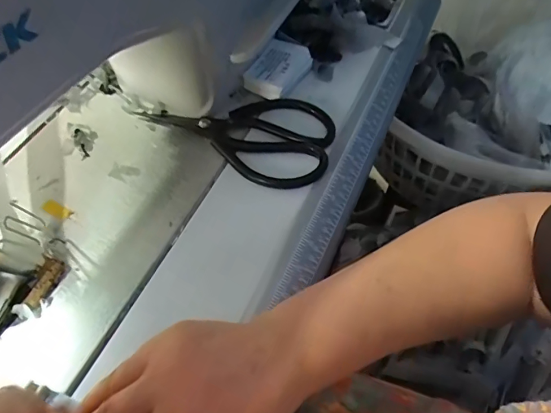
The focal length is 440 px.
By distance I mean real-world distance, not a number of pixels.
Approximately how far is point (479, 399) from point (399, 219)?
0.335 meters

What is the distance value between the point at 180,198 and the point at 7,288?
0.142 metres

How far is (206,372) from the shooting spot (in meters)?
0.242

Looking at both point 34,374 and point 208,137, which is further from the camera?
point 208,137

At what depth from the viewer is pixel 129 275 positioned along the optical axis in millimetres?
335

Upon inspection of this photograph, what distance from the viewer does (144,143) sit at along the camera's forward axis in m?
0.410

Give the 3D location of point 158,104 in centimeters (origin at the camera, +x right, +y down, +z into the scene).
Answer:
(-11.2, -9.8, 42.3)

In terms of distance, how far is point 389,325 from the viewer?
287mm

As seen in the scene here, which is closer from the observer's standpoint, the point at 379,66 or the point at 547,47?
the point at 379,66

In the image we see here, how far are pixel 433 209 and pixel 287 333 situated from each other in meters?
0.563

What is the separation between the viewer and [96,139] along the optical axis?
1.356 ft

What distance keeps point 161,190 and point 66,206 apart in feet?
0.257

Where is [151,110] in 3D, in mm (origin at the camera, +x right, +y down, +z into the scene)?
(-121, -94, 431)

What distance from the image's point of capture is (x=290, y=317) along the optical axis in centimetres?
27.6

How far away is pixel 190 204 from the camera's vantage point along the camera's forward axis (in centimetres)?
37.6

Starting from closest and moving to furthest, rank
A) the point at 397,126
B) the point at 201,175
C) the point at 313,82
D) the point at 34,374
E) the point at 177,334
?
the point at 177,334 → the point at 34,374 → the point at 201,175 → the point at 313,82 → the point at 397,126

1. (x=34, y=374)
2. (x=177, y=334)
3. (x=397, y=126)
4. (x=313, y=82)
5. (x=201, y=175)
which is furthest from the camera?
(x=397, y=126)

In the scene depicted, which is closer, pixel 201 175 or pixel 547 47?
pixel 201 175

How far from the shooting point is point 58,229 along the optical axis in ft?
1.170

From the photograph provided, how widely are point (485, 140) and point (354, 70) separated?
0.840 ft

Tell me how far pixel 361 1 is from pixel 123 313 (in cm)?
44.2

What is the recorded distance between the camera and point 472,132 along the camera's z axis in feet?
2.012

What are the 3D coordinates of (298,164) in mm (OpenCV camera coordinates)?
(21, -38, 394)
